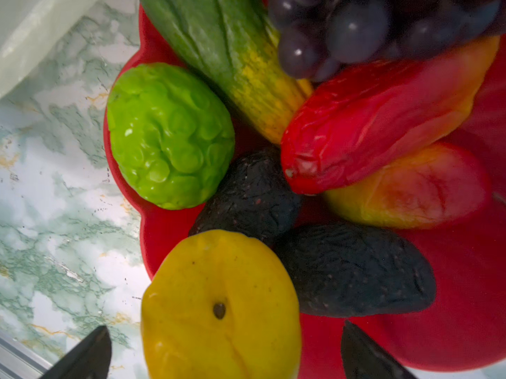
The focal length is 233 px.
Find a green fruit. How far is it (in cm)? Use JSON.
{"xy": [168, 134], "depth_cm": 9.7}
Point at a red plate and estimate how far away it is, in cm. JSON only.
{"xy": [469, 289], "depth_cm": 12.3}
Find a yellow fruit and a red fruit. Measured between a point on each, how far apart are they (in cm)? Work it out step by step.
Yellow fruit: at (221, 319), depth ≈ 9.0 cm
Red fruit: at (378, 120), depth ≈ 8.7 cm
Gap across the image ≈ 9.2 cm
Depth gap = 9.0 - 8.7 = 0.3 cm
Straight-line distance = √(gap across the image² + depth gap²) = √(9.2² + 0.3²) = 9.2 cm
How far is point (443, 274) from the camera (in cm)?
13.1
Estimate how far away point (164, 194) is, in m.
0.110
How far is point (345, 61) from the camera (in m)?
0.079
